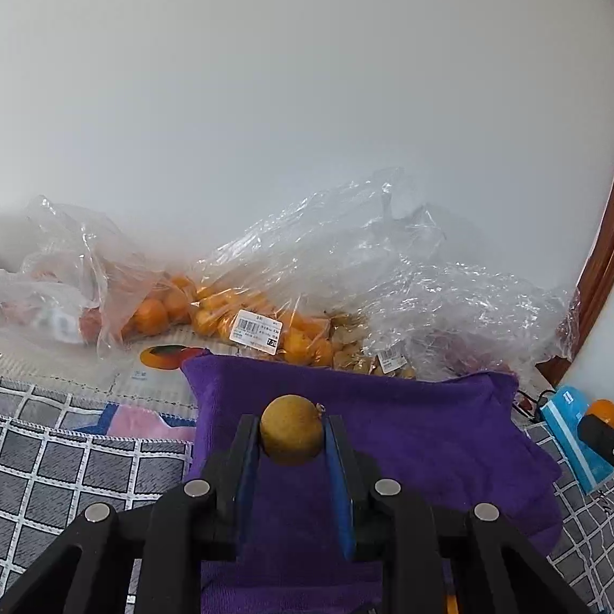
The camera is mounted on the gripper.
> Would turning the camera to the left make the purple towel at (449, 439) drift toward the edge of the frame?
Yes.
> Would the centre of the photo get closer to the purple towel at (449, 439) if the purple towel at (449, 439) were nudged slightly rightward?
No.
